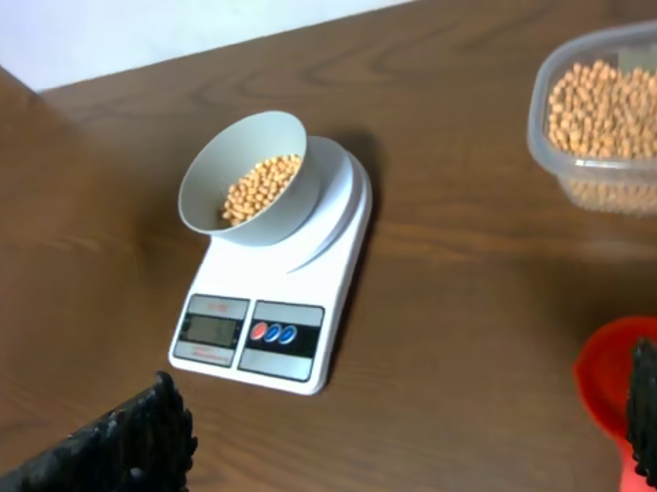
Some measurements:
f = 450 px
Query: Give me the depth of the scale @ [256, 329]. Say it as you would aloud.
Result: thirty-five centimetres
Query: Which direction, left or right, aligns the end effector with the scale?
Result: left
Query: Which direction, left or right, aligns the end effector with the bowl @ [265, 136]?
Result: left
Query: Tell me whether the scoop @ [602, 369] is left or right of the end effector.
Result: right
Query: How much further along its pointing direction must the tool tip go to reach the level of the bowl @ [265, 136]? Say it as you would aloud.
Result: thirty-two centimetres
